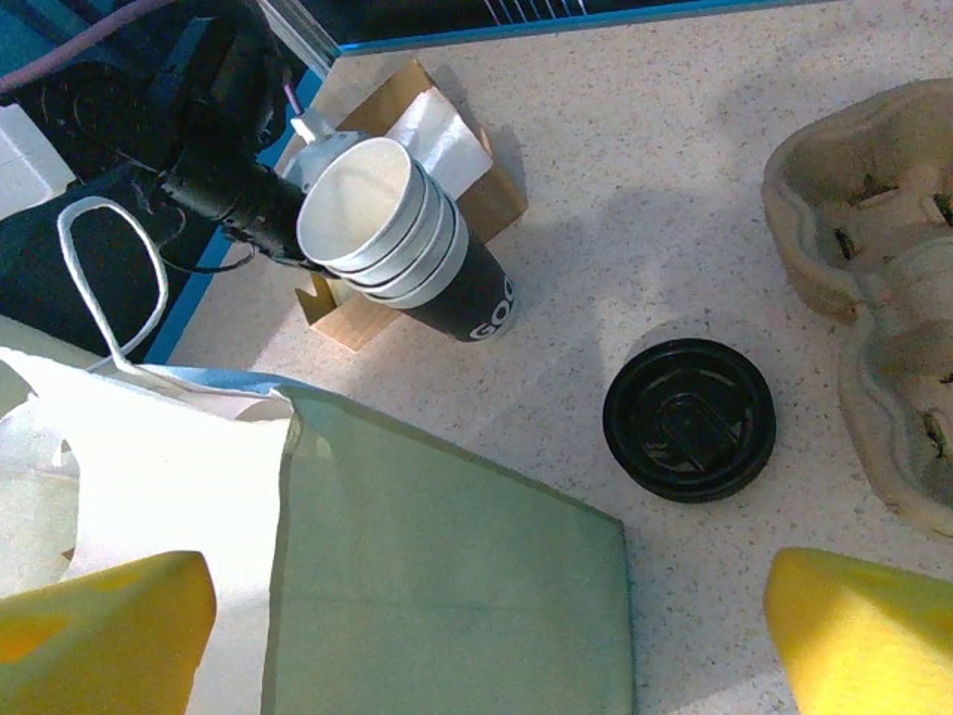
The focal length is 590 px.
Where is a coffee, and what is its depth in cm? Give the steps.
Location: (465, 288)
Edge pixels: (326, 171), (490, 336)
Span in pixels = √((490 - 326)² + (336 - 171)²) = 233 px
Real span ≈ 16.4 cm
Distance = focal length × real span / span in pixels = 590 × 16.4 / 233 = 41.5 cm
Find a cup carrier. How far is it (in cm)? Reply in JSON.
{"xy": [879, 283], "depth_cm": 25.9}
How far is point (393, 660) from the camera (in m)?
0.16
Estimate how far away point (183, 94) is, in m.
0.38
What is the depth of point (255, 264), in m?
0.69
